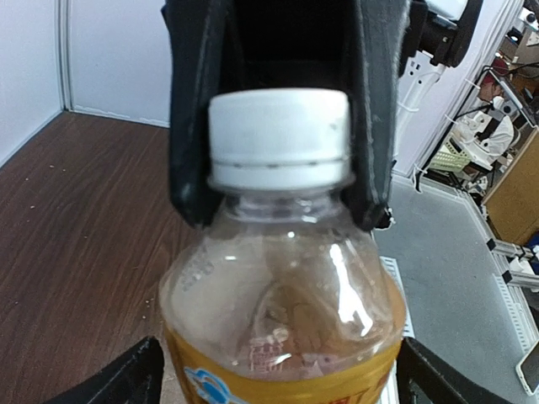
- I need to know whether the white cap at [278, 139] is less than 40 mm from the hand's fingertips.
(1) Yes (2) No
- 2
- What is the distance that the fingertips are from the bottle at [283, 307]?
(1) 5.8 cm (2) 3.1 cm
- 1
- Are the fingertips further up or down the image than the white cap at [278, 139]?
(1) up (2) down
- 2
